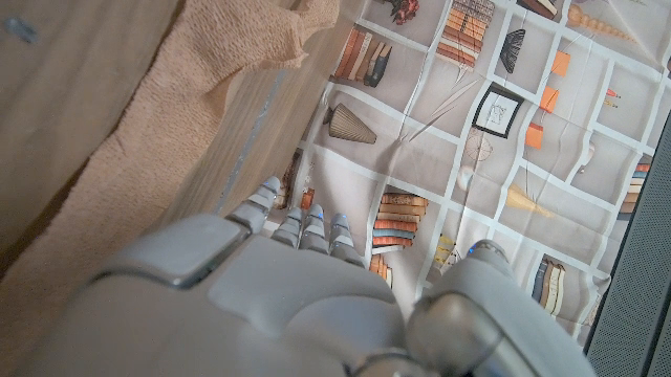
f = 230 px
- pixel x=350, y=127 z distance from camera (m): 0.55
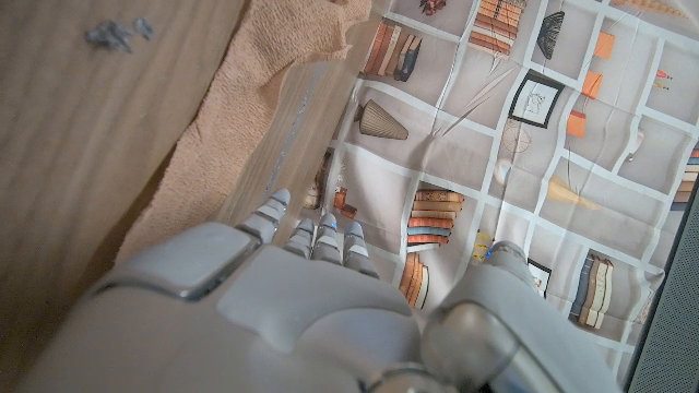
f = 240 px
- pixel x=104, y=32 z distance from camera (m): 0.08
